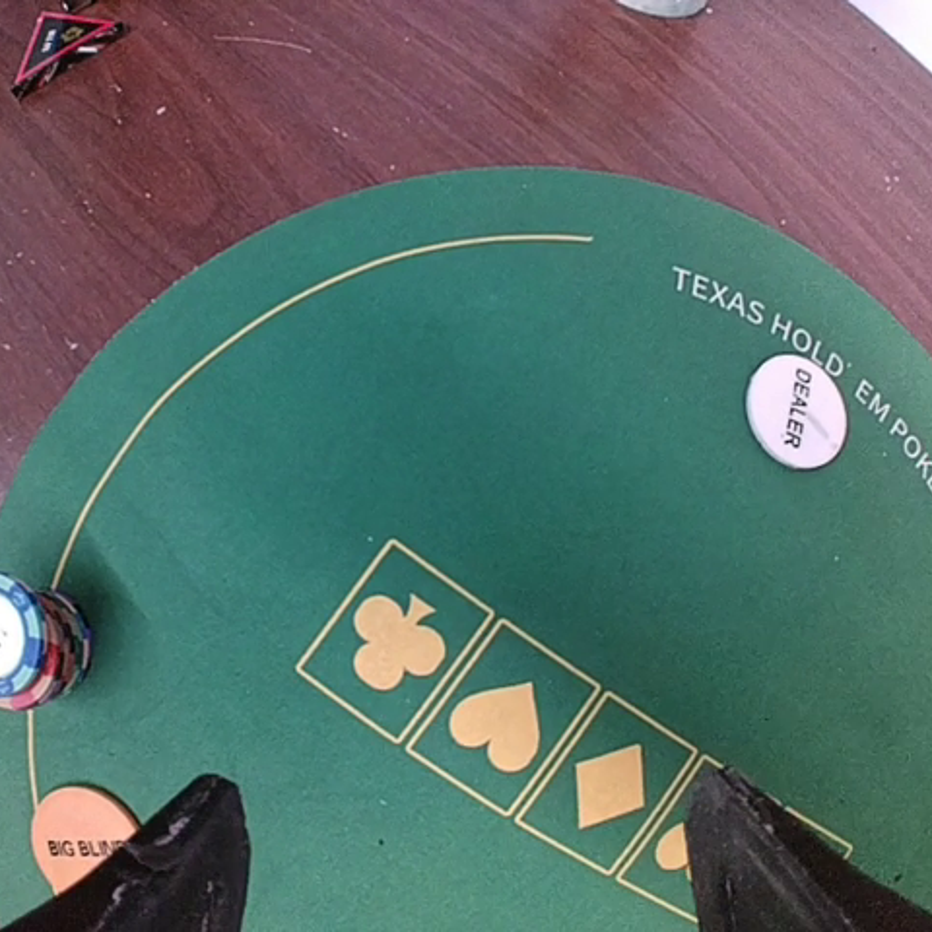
My fingers need to get to the orange button at <80, 835>. Left or right, up or down, forward or back, by how much each? (Unit: inches) 5.3 inches left, then 4.2 inches down, then 2.0 inches forward
What's the sideways correction so the jaws line up with the white dealer button at <797, 412>? (Unit: inches) 5.2 inches right
Based on the wrist camera, what up or down move of the end effector aligns it with the white dealer button at <797, 412>? (Unit: inches) 0.4 inches up
Would the white dealer button at <797, 412> remain out ahead of the end effector after it moves 10 inches forward? Answer yes or no. No
